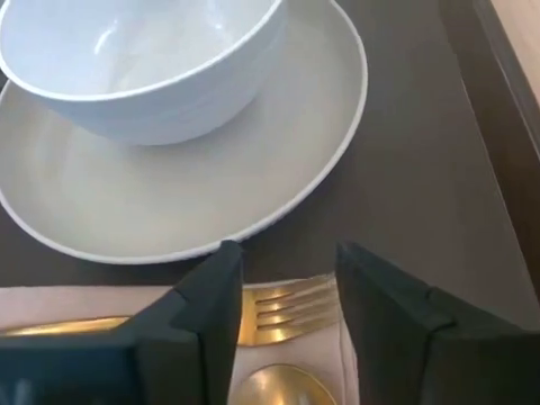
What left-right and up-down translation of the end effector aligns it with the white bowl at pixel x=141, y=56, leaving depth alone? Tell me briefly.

Translate 8.5 cm to the left and 6.2 cm up.

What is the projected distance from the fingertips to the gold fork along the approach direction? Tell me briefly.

3.8 cm or so.

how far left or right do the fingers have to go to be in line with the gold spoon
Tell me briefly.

Maybe 0.3 cm to the left.

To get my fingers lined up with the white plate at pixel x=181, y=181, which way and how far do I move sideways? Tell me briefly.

I'd say 5.4 cm to the left.

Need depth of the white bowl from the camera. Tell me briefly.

Estimated at 23.0 cm.

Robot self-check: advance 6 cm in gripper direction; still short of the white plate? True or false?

True

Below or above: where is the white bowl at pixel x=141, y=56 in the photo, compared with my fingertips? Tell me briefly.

In the photo, the white bowl at pixel x=141, y=56 is above the fingertips.

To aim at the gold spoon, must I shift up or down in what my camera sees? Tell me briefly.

Shift down, then it points at the gold spoon.

